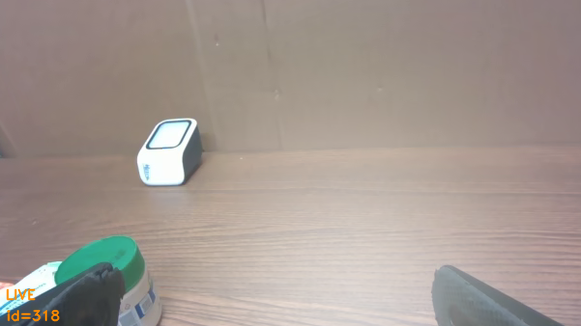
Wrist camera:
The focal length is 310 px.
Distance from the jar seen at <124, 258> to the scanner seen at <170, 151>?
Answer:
about 314 mm
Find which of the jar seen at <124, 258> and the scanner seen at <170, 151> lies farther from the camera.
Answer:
the scanner
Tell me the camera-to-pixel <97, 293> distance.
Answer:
about 82 mm
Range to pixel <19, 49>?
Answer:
about 687 mm
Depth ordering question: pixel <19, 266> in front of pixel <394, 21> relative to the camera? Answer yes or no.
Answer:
yes
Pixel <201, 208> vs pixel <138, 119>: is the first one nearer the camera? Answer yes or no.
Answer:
yes
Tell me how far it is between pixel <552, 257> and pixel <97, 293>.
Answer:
about 408 mm
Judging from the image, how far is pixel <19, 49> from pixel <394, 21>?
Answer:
about 799 mm
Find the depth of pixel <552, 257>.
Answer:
about 325 mm
